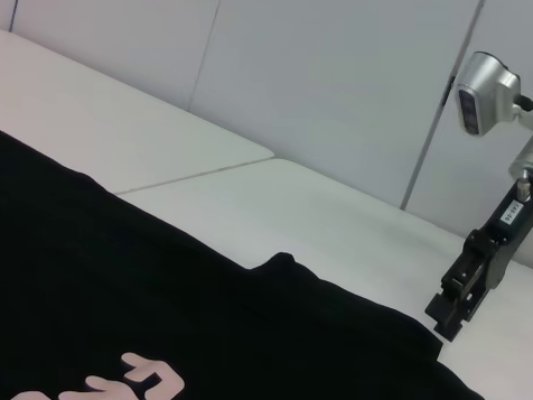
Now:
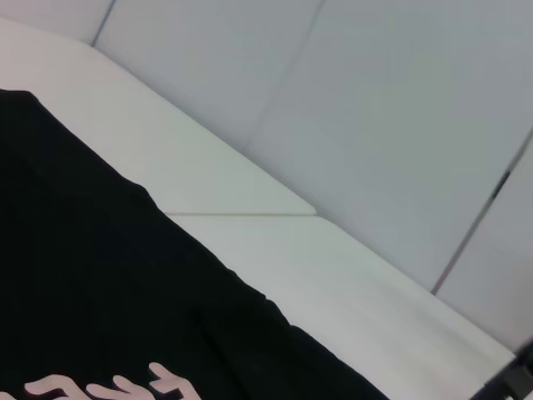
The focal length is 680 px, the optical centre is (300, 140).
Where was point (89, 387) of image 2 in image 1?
[61, 395]
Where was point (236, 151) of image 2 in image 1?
[181, 110]
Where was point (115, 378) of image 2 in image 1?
[88, 379]
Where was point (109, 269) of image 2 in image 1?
[63, 267]
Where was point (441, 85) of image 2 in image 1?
[371, 2]
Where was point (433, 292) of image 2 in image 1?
[402, 207]
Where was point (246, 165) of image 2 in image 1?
[194, 122]
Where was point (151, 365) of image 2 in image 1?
[124, 357]
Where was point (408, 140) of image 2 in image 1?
[348, 65]
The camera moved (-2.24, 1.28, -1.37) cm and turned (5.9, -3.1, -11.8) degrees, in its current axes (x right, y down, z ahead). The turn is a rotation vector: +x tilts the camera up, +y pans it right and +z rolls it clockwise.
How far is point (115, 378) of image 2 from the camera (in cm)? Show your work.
Same point in image 1: (88, 379)
Lens distortion: small
With the camera's turn undone = (88, 379) rotated by (-5.9, 3.1, 11.8) degrees = (68, 409)
Parallax in x = 68 − 115 = -47 px
Pixels from centre = 68 − 300 = -232 px
Depth = (focal length × move right − pixels from centre × move ahead) ÷ parallax = (680 × (-2.24) − (-232) × (-1.37)) ÷ (-47) = (-1523.2 − 317.84) ÷ (-47) = -1841.04 ÷ (-47) = 39.2 cm
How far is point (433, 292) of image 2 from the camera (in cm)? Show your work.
Same point in image 1: (402, 207)
Lens distortion: small
With the camera's turn undone = (402, 207) rotated by (-5.9, 3.1, 11.8) degrees = (418, 303)
Parallax in x = 418 − 433 = -15 px
Pixels from centre = 418 − 300 = 118 px
Depth = (focal length × move right − pixels from centre × move ahead) ÷ parallax = (680 × (-2.24) − 118 × (-1.37)) ÷ (-15) = (-1523.2 − (-161.66)) ÷ (-15) = -1361.54 ÷ (-15) = 90.8 cm
